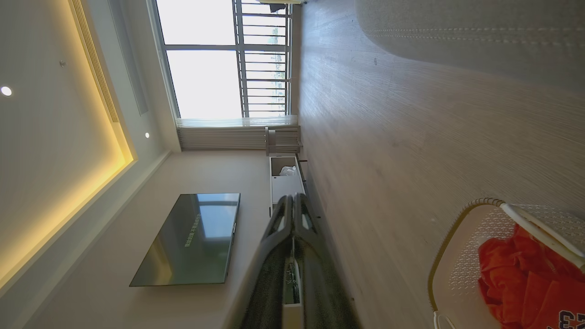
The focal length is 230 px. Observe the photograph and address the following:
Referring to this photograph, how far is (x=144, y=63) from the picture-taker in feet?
9.503

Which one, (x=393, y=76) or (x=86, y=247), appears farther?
(x=86, y=247)

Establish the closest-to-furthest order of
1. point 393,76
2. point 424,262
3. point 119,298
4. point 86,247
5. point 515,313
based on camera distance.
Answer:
1. point 515,313
2. point 424,262
3. point 393,76
4. point 119,298
5. point 86,247

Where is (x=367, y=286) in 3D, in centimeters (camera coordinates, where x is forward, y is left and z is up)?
(117.4, -39.6, -64.7)

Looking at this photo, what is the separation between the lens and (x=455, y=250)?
41.1cm

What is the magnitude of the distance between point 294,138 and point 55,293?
2785 mm

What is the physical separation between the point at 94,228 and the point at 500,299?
9.893 ft

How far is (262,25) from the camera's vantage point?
302.0 cm

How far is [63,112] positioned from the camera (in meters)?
2.114

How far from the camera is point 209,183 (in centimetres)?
283.3

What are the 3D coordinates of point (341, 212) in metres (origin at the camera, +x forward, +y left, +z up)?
(1.561, -0.339, -0.340)

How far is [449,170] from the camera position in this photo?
1.981ft

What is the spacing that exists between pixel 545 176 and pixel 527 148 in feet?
0.192

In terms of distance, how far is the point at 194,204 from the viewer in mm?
2394

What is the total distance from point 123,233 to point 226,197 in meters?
1.021

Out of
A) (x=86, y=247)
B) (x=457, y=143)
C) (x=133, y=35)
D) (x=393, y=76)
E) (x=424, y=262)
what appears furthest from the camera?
(x=133, y=35)

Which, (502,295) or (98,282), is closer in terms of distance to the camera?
(502,295)

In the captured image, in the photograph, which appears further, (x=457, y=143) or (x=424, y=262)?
(x=424, y=262)

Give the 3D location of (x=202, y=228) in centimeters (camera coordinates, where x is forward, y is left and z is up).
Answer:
(208.2, 82.8, -60.4)

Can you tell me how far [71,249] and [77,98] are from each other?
59.54 inches

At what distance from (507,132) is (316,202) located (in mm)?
1953

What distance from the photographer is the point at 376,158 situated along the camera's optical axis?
102.9cm

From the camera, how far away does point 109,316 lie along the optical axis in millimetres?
1480
